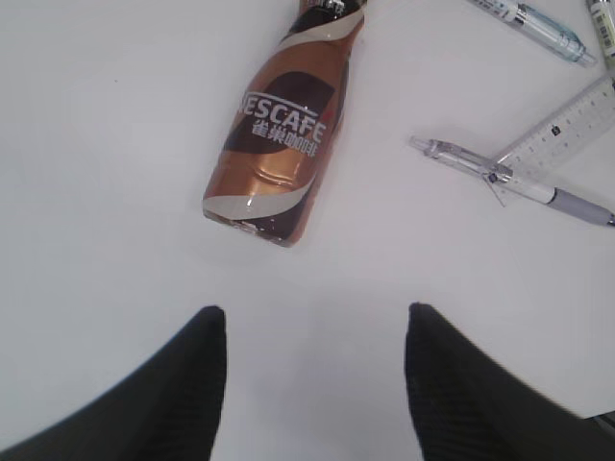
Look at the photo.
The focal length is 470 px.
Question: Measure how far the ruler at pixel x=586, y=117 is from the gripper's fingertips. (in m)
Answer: Around 0.265 m

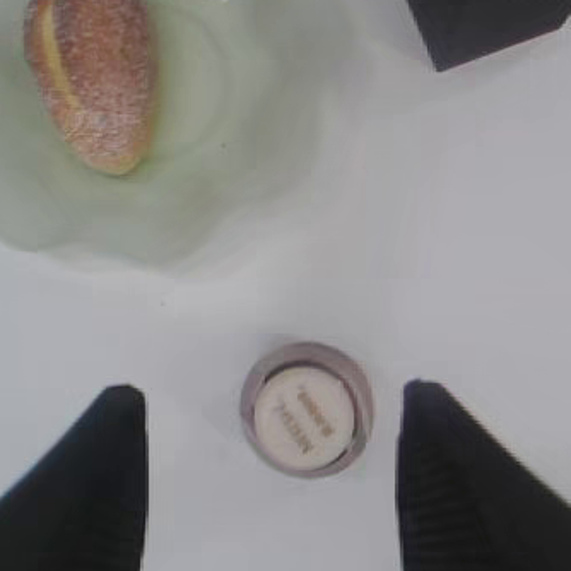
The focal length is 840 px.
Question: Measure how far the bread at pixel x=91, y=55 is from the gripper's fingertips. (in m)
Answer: Around 0.308 m

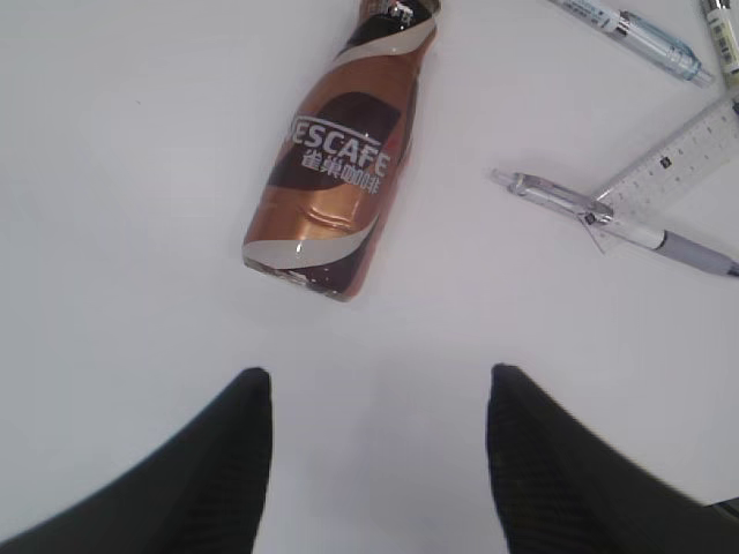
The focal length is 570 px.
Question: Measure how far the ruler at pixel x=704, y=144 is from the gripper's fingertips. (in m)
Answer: Around 0.266 m

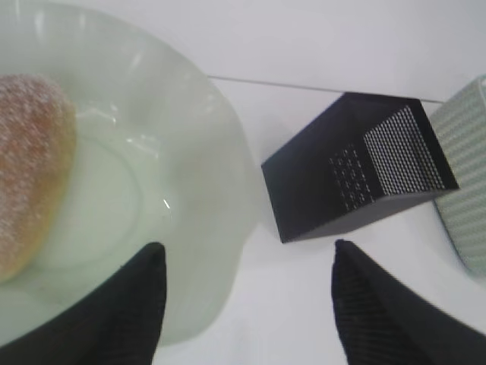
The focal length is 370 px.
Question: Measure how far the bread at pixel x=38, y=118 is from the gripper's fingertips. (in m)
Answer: Around 0.151 m

